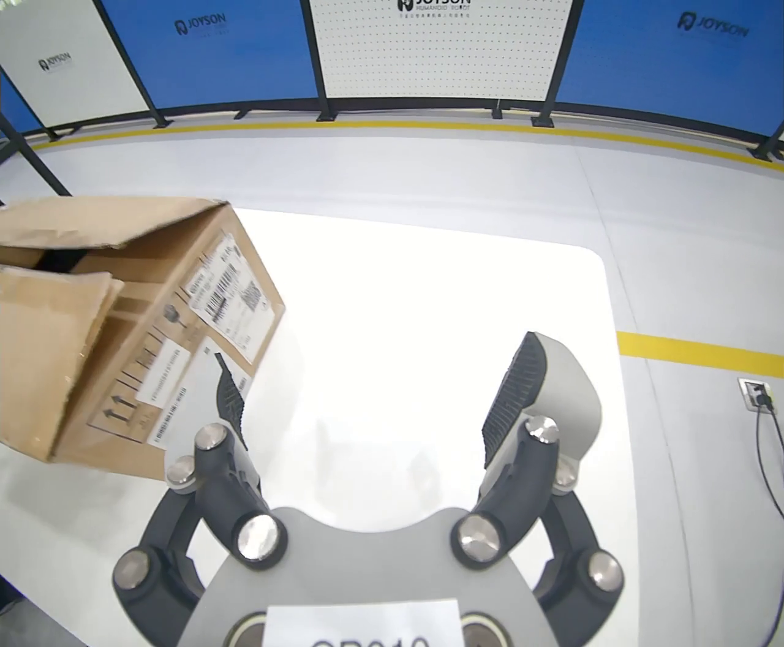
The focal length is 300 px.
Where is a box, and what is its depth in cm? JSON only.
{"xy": [126, 302], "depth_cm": 21.6}
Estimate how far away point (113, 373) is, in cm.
19.2
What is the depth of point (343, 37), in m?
1.780
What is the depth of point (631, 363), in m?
0.931
